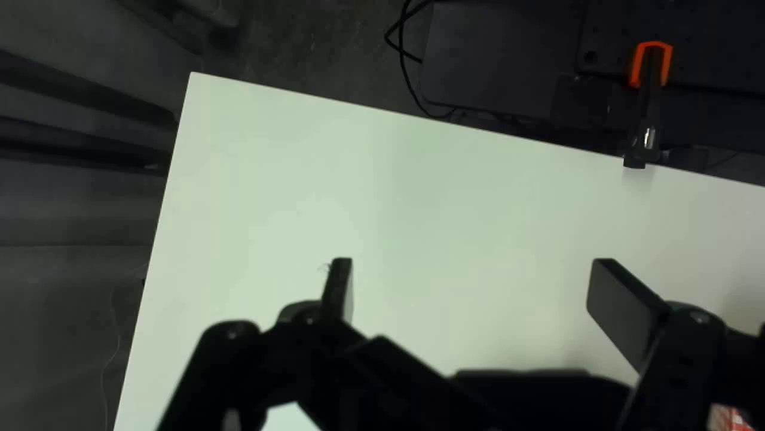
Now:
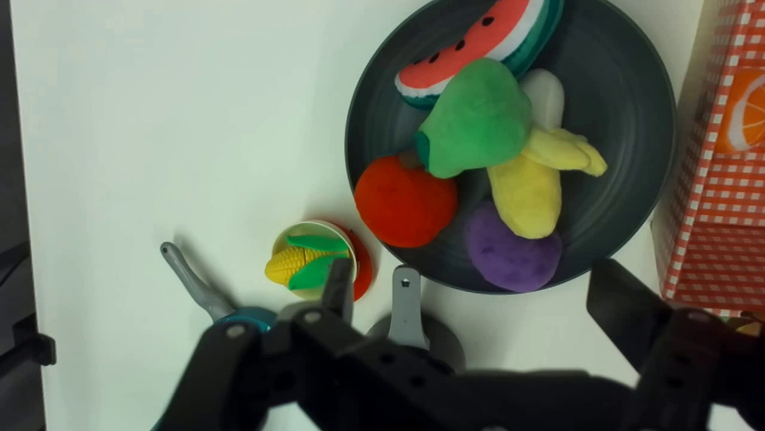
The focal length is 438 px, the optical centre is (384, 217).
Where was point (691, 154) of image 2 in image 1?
out of view
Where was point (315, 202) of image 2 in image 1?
out of view
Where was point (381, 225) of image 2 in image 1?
out of view
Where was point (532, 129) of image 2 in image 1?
out of view
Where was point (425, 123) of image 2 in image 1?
out of view
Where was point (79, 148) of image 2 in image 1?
out of view
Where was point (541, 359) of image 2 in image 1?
out of view
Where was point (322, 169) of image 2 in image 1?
out of view
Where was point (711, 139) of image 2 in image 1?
out of view
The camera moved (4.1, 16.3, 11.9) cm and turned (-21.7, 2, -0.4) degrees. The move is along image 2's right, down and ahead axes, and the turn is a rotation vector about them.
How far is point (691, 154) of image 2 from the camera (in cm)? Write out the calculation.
Same point in image 1: out of view, so can't triangulate
Estimated depth ≈ 28.8 cm
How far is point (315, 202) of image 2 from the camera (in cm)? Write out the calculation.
Same point in image 1: out of view, so can't triangulate
Estimated depth ≈ 43.1 cm
